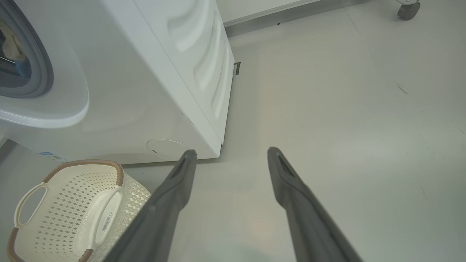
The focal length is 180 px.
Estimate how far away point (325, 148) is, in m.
0.413
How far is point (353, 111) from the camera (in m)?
0.451
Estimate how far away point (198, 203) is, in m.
0.425
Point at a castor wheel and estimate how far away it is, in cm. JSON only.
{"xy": [407, 9], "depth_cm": 56.3}
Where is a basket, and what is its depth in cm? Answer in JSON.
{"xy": [65, 203], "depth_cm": 47.2}
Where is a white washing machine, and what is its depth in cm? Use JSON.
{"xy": [145, 73], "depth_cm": 25.0}
